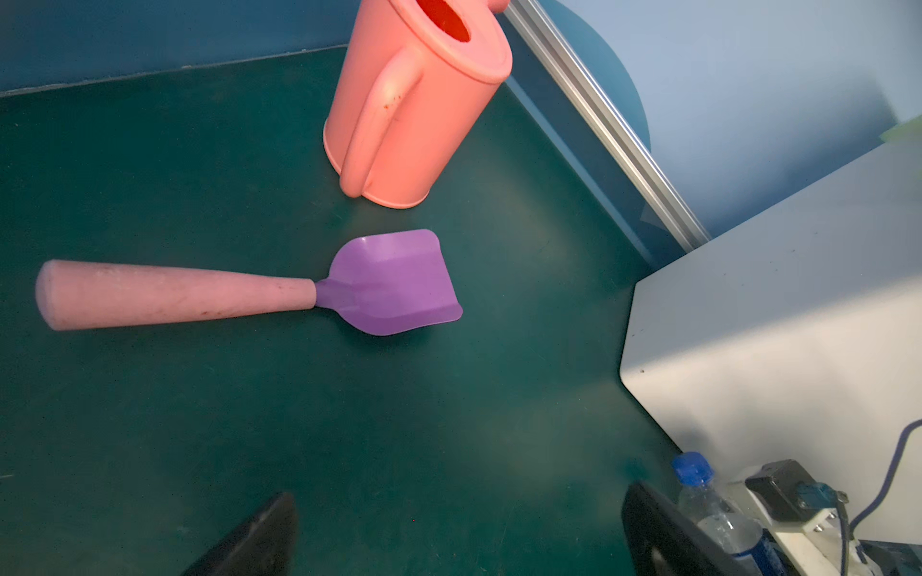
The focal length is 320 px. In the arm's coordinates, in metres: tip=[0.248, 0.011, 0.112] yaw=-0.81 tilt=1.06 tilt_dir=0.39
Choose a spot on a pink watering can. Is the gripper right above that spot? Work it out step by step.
Pink watering can: pixel (427, 66)
Spot straight below the gripper: (341, 499)
Error right in the picture ≈ -0.017 m, ignoring height (the point only appears right of the landing spot because of the viewpoint)
Error up in the picture ≈ 0.193 m
Picture right, in the arm's axes = (cos(yaw), sin(yaw)) = (cos(-0.81), sin(-0.81)) = (0.689, -0.724)
Picture up, in the arm's axes = (-sin(yaw), cos(yaw)) = (0.724, 0.689)
Move = error right · picture right + error up · picture up = -0.017 · (0.689, -0.724) + 0.193 · (0.724, 0.689) = (0.128, 0.145) m
Target = tip + move = (0.248, 0.011) + (0.128, 0.145) = (0.376, 0.156) m
Length of the move = √(0.128² + 0.145²) = 0.193 m
Lined up (within 0.02 m)? 0.193 ≥ 0.02, so no
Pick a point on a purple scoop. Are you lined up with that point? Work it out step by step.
Purple scoop: pixel (389, 289)
Spot straight below the gripper: (341, 499)
Error right in the picture ≈ 0.009 m
Error up in the picture ≈ 0.117 m
Picture right, in the arm's axes = (cos(yaw), sin(yaw)) = (cos(-0.81), sin(-0.81)) = (0.689, -0.724)
Picture up, in the arm's axes = (-sin(yaw), cos(yaw)) = (0.724, 0.689)
Move = error right · picture right + error up · picture up = 0.009 · (0.689, -0.724) + 0.117 · (0.724, 0.689) = (0.091, 0.074) m
Target = tip + move = (0.248, 0.011) + (0.091, 0.074) = (0.339, 0.085) m
Length of the move = √(0.091² + 0.074²) = 0.117 m
Lined up (within 0.02 m)? 0.117 ≥ 0.02, so no
